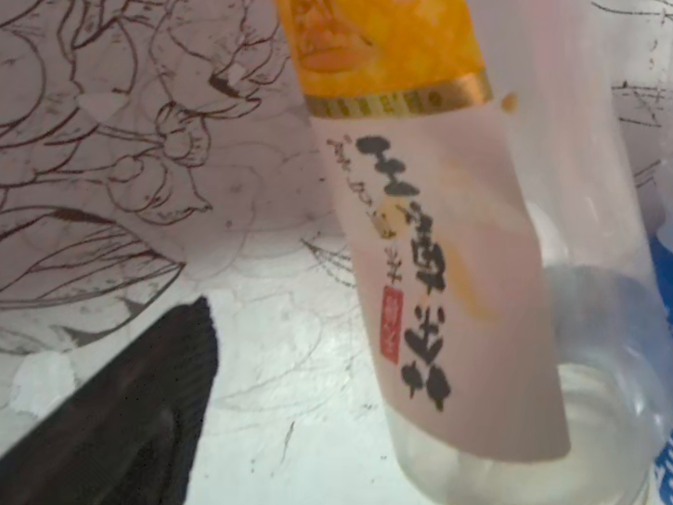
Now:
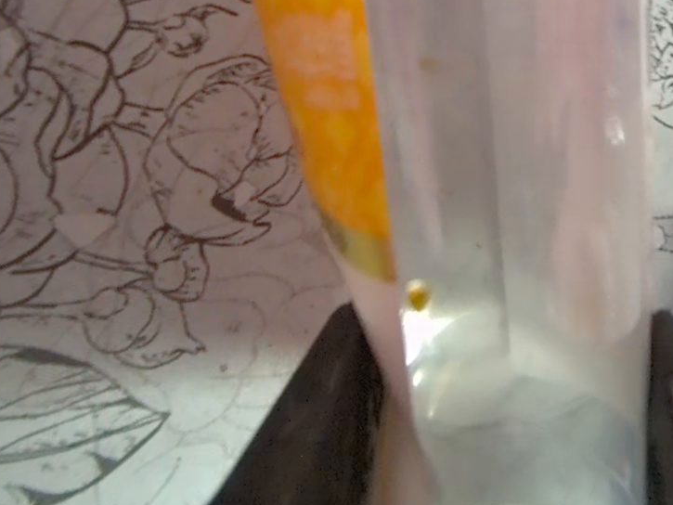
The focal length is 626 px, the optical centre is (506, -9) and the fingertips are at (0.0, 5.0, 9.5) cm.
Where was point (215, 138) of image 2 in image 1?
[208, 27]
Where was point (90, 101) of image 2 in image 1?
out of view
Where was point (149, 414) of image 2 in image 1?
[168, 264]
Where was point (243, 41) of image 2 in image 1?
out of view
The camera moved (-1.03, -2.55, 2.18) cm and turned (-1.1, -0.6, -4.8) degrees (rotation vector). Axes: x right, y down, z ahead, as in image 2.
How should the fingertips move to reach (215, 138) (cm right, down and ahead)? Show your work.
Same point in image 1: (208, 27)
Lens distortion: small
Corrected for the turn = (208, 27) rotated by (1.1, 0.6, 4.8) degrees = (215, -10)
Shift in y = -10 - 138 = -148 px
Pixels from centre = -10 - (-9) = -1 px
Depth = (focal length × move down - pixels from centre × move ahead) / shift = (626 × (-2.55) - (-1) × 2.18) / (-148) = (-1596.3 - (-2.18)) / (-148) = -1594.12 / (-148) = 10.8 cm
Right of the camera = (x - centre x) × depth / focal length = (215 - 506) × 10.8 / 626 = -5.0 cm
Down from the camera = (y - centre y) × depth / focal length = (138 - (-9)) × 10.8 / 626 = 2.5 cm
From the fingertips = (right, down, depth) - fingertips = (-5.0, 2.5, 10.8) - (0.0, 5.0, 9.5) = (-5.0, -2.5, 1.3) cm
Would the fingertips close on that exact spot? no
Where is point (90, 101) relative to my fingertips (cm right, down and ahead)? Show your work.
Same point in image 1: out of view, so can't triangulate
Depth by eye ≈ 10.7 cm
Right of the camera = (x - centre x) × depth / focal length = (90 - 506) × 10.7 / 626 = -7.1 cm
Down from the camera = (y - centre y) × depth / focal length = (101 - (-9)) × 10.7 / 626 = 1.9 cm
From the fingertips = (right, down, depth) - fingertips = (-7.1, 1.9, 10.7) - (0.0, 5.0, 9.5) = (-7.1, -3.1, 1.2) cm
Would the fingertips close on that exact spot? no
